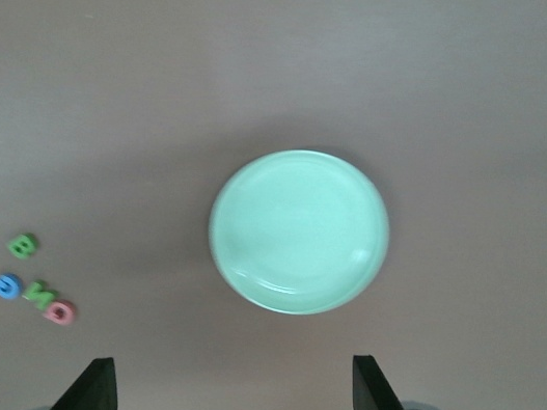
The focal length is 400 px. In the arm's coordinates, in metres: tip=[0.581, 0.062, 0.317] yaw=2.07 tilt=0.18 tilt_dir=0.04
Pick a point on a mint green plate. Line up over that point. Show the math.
Mint green plate: pixel (298, 220)
Where the gripper would land: (270, 194)
Gap right in the picture ≈ 0.033 m
Gap up in the picture ≈ -0.032 m
Picture right, in the arm's axes = (cos(yaw), sin(yaw)) = (cos(2.07), sin(2.07)) = (-0.479, 0.878)
Picture up, in the arm's axes = (-sin(yaw), cos(yaw)) = (-0.878, -0.479)
Move = gap right × picture right + gap up × picture up = 0.033 × (-0.479, 0.878) + (-0.032) × (-0.878, -0.479) = (0.012, 0.044) m
New position = tip + move = (0.581, 0.062) + (0.012, 0.044) = (0.593, 0.106) m
Distance to move = √(0.012² + 0.044²) = 0.046 m
Lined up to begin with (within 0.02 m)? 0.046 ≥ 0.02, so no
